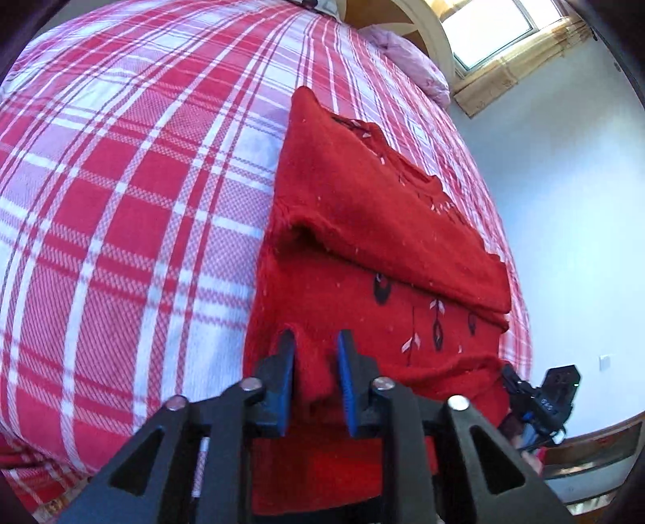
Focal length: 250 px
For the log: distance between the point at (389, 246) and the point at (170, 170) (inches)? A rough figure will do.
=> They're about 6 inches apart.
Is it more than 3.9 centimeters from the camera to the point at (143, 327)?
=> yes
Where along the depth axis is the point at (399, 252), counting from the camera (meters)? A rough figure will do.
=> Somewhere near 0.18 meters.
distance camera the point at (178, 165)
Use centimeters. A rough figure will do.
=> Approximately 12 centimeters.
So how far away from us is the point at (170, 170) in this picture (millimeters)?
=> It's 121 millimeters away.
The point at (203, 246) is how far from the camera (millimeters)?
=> It's about 122 millimeters away.
